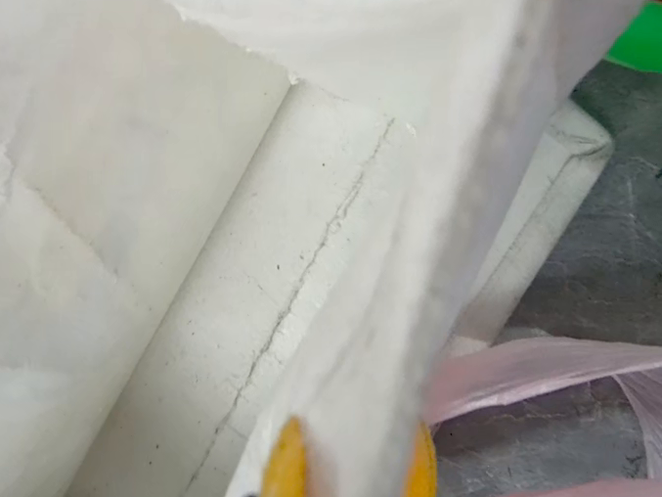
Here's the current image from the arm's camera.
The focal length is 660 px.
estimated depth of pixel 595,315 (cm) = 26.1
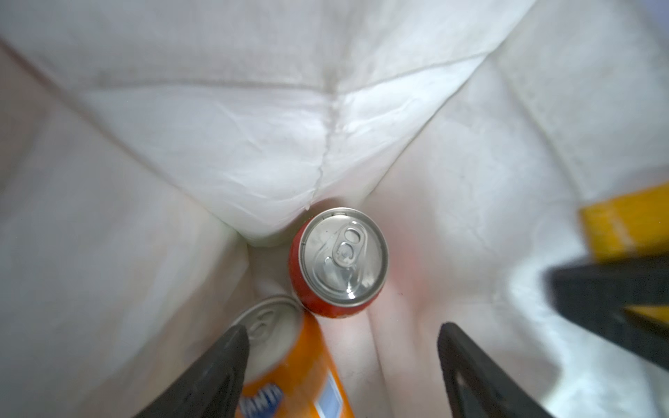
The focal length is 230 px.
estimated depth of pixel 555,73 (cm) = 6.4
